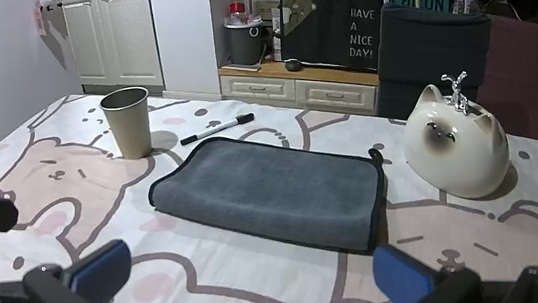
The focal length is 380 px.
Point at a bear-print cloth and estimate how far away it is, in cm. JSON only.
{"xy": [200, 285], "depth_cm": 39.9}
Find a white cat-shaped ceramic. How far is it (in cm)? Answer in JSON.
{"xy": [456, 145], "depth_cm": 45.3}
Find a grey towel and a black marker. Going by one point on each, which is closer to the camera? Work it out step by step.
Grey towel: at (304, 198), depth ≈ 49.4 cm
Black marker: at (248, 118), depth ≈ 71.0 cm
Comparison: 49.4 < 71.0
Closer: grey towel
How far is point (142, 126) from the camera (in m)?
0.606
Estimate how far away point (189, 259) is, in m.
0.432
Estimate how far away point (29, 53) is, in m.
1.089
